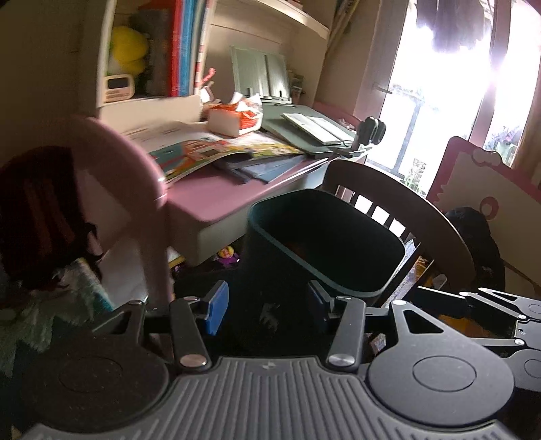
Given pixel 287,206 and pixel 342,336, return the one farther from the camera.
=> pixel 287,206
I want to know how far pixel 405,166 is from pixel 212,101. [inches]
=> 100.3
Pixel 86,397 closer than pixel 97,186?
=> Yes
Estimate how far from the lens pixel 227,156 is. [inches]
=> 17.6
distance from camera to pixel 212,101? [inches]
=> 30.8
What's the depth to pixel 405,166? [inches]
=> 101.5
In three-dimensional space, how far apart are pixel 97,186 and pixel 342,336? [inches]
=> 32.4
